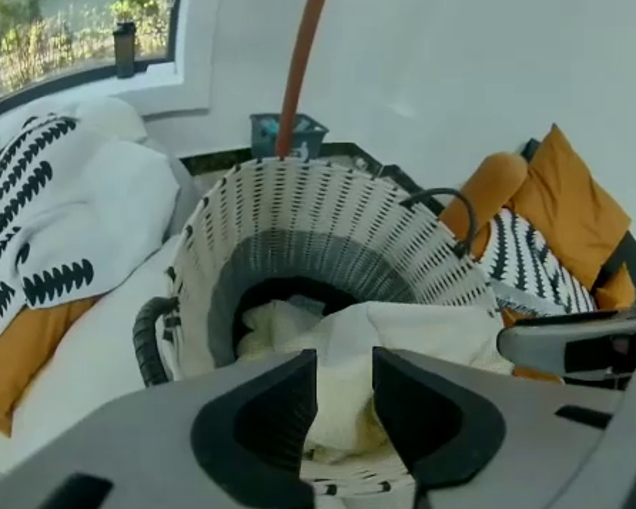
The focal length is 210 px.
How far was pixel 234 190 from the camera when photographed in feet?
0.94

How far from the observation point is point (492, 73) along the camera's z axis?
0.58 m

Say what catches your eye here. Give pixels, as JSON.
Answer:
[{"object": "cloth", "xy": [390, 328]}, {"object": "brown coat-stand pole", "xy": [311, 20]}]

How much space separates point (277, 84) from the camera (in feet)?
2.37

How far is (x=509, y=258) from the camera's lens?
0.39m

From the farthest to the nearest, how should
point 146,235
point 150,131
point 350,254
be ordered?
point 150,131 > point 350,254 > point 146,235

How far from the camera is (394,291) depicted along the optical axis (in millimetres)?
413

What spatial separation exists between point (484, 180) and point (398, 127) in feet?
2.79

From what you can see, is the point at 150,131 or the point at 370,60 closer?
the point at 150,131

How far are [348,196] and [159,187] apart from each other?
12.65 inches

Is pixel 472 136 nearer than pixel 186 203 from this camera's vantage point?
No

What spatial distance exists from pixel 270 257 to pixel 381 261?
227 mm

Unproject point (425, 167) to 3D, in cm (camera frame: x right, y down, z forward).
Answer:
(58.7, -48.0, 104.8)

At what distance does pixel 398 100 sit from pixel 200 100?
0.96 m

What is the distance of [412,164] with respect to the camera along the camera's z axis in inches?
43.07

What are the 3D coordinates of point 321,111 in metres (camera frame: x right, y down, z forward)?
(0.007, -0.694, 0.933)

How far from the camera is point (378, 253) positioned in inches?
16.22

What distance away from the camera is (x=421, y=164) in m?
1.06
